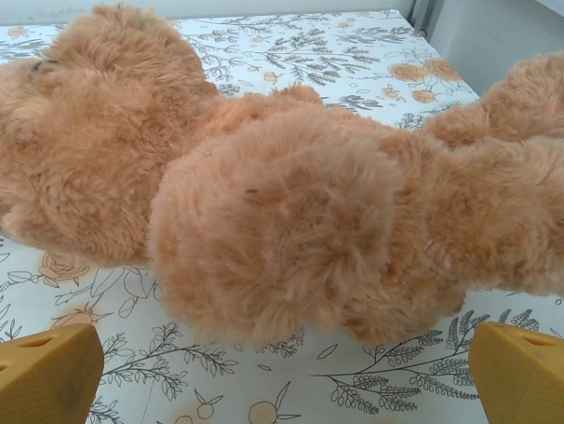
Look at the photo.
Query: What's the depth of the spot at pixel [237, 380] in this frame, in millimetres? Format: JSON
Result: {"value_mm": 152}
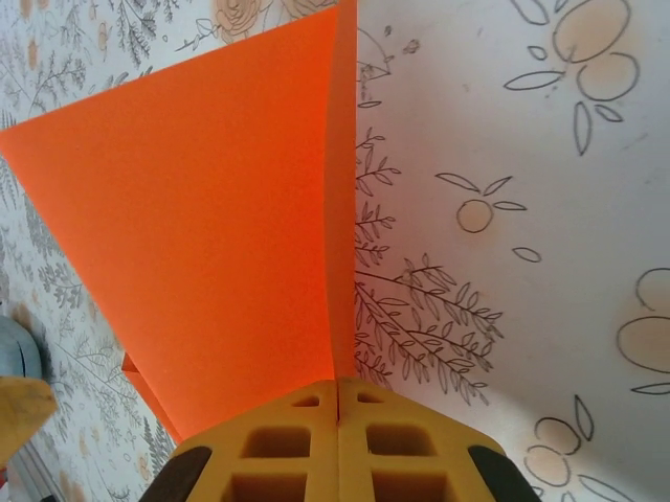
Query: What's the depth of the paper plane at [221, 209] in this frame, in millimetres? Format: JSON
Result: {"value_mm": 100}
